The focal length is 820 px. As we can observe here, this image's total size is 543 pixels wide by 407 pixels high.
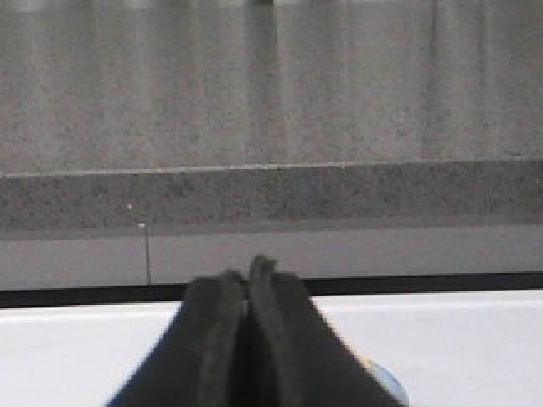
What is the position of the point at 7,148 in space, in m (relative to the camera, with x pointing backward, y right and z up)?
(-0.562, -0.183, 0.038)

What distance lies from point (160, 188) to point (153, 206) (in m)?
0.014

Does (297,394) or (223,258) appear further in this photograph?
(223,258)

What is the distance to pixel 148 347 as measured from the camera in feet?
1.669

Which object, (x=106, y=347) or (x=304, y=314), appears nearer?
(x=304, y=314)

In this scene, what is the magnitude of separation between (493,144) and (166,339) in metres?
0.468

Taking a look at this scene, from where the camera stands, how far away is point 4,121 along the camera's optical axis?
0.626 meters

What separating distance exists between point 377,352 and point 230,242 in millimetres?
121

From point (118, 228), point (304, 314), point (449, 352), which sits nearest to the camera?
point (304, 314)

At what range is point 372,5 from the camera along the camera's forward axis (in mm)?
1047

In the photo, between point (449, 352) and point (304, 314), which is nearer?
point (304, 314)

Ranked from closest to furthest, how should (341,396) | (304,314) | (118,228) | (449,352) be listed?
(341,396), (304,314), (449,352), (118,228)

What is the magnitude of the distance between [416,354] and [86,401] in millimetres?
191

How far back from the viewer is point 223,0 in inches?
43.28

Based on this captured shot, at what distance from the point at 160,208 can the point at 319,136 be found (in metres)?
0.124

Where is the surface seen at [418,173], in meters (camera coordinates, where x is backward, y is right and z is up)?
(-0.519, 0.092, 0.019)

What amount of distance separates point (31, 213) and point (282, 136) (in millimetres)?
177

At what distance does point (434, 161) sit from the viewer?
1.694ft

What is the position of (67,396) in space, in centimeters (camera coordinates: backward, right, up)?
(-46.7, -11.4, -10.7)

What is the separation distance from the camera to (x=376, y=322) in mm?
529

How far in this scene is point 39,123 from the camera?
0.618 meters

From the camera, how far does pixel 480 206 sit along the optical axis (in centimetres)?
53.0

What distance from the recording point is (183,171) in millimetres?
516
